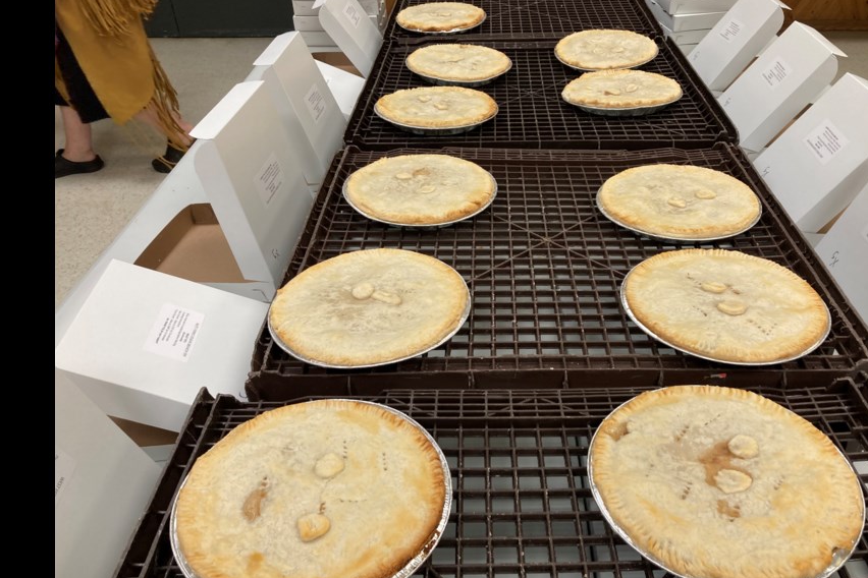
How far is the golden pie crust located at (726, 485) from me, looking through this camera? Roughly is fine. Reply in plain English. The golden pie crust located at (726, 485) appears at a camera distance of 0.68 metres.
